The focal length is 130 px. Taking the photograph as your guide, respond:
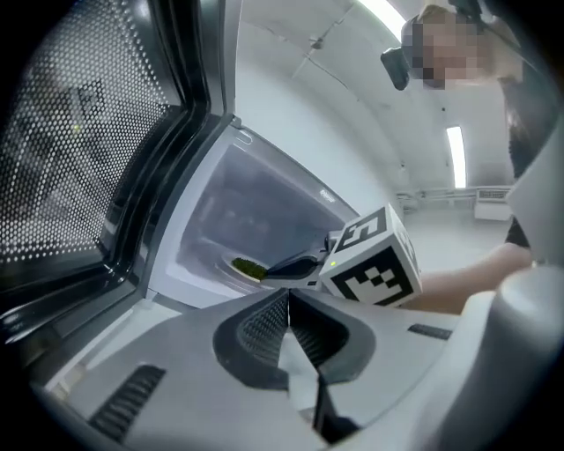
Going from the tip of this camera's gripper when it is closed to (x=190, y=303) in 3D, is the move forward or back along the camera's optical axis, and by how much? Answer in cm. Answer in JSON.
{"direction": "forward", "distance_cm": 2.3}

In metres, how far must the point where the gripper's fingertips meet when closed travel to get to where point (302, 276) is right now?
0.057

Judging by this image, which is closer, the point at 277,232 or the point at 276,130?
the point at 277,232

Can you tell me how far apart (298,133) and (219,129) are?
166.0cm

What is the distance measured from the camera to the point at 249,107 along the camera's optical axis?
1.163 metres

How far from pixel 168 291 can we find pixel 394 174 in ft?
10.776

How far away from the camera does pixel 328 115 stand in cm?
160.5

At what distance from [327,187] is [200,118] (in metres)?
0.187

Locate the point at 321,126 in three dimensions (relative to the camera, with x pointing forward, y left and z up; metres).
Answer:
(1.551, -0.517, 1.359)

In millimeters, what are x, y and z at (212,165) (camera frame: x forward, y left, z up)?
(137, 83, 70)

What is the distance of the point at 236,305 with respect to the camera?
0.250 ft

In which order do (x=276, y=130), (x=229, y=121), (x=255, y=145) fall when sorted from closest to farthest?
(x=229, y=121)
(x=255, y=145)
(x=276, y=130)

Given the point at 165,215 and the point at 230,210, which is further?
the point at 230,210

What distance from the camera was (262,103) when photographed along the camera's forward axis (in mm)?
1208

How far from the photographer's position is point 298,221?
1.475 feet

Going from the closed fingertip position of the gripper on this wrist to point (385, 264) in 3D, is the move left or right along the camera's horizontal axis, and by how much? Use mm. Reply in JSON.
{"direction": "right", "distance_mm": 63}

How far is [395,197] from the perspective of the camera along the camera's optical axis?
2470 millimetres

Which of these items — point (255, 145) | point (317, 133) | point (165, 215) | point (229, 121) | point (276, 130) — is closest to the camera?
point (165, 215)

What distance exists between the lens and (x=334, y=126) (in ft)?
5.424

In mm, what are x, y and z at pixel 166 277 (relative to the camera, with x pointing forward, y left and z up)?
(119, 137, -62)

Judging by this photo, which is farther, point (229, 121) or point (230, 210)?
point (230, 210)

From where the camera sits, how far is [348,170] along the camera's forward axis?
5.807 ft

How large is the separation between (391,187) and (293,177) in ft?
10.853

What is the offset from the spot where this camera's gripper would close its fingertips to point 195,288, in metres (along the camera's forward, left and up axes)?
(0.026, 0.116, -0.024)

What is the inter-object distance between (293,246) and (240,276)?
26.0cm

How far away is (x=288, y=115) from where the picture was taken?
53.13 inches

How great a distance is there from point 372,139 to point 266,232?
8.321 feet
